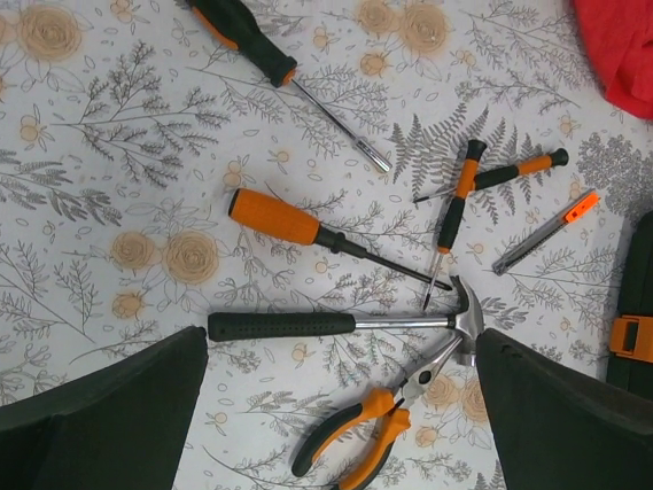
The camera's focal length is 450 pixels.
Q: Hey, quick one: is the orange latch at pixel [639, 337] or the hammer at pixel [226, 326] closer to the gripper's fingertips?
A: hammer
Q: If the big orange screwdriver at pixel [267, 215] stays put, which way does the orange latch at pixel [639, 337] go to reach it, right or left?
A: left
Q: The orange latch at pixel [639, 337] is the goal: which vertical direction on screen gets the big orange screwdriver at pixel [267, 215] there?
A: down
